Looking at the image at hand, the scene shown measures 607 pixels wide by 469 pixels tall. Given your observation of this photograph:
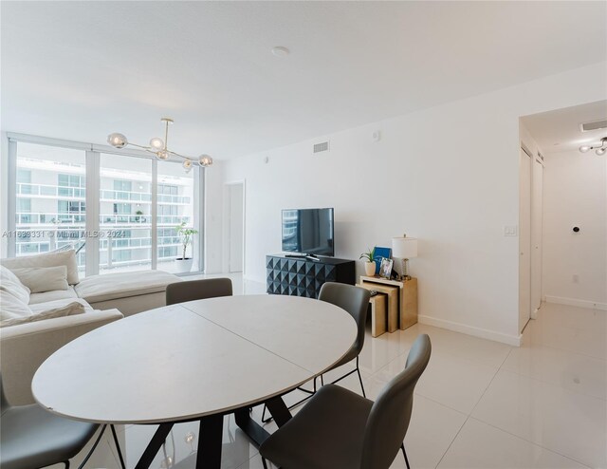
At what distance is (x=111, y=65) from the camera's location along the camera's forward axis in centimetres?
264

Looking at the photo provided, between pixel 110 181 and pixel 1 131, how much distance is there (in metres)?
1.61

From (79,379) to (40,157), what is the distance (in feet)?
19.2

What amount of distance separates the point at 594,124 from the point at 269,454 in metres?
4.37

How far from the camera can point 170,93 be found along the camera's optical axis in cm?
323

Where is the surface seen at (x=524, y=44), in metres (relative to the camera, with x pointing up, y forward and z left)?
(1.51, 2.32, -1.76)

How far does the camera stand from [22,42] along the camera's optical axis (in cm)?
232

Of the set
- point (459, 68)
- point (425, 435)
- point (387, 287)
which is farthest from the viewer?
point (387, 287)

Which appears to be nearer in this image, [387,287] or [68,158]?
[387,287]

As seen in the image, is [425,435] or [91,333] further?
[425,435]

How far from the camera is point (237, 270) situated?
289 inches

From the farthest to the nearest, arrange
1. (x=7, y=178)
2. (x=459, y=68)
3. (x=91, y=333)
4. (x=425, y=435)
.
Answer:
(x=7, y=178) > (x=459, y=68) > (x=425, y=435) > (x=91, y=333)

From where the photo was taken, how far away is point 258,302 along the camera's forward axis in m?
2.03

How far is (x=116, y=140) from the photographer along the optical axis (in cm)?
324

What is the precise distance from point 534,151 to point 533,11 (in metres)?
2.42

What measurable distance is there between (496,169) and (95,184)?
644 centimetres

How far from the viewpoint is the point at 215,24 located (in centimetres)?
210

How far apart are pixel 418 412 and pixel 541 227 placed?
3.93m

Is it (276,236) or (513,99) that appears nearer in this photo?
(513,99)

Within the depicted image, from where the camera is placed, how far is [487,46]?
2.33 meters

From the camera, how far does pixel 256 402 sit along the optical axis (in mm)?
911

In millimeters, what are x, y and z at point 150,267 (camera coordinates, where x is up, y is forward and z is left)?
(-695, 6207, 3251)

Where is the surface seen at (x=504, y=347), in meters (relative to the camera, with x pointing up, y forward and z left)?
(-1.17, 3.02, -2.07)
